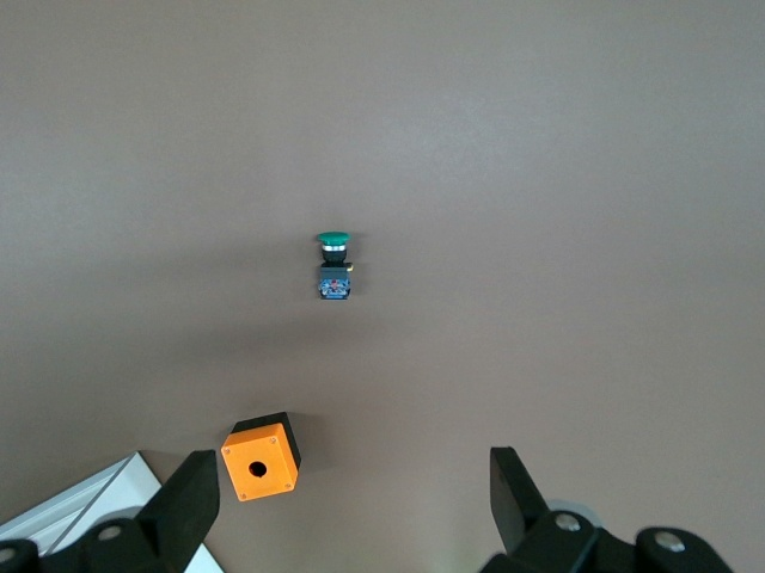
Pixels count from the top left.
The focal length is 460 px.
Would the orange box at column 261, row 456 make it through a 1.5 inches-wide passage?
nope
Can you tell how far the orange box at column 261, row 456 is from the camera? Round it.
22 inches
